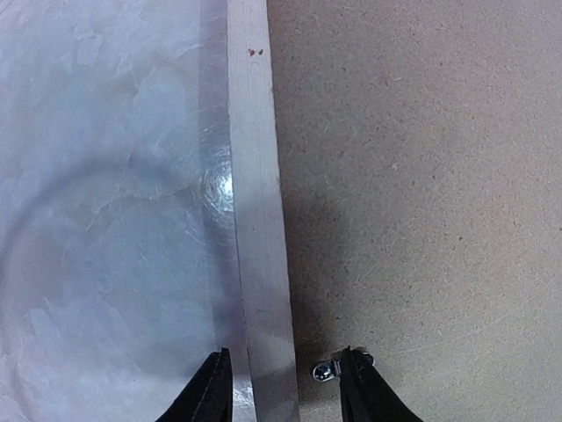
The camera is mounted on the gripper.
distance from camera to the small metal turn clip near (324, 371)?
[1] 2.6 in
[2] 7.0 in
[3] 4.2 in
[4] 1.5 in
3
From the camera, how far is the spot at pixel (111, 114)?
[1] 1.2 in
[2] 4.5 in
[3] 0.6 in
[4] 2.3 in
2
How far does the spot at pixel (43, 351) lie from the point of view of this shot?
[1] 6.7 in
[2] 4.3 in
2
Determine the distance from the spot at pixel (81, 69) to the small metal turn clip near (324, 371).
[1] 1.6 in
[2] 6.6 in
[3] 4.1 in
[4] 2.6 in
2
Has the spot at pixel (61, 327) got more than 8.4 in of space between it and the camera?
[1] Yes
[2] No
2
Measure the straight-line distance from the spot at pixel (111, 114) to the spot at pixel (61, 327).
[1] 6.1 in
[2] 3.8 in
2
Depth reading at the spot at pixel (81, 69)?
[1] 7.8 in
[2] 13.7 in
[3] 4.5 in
3
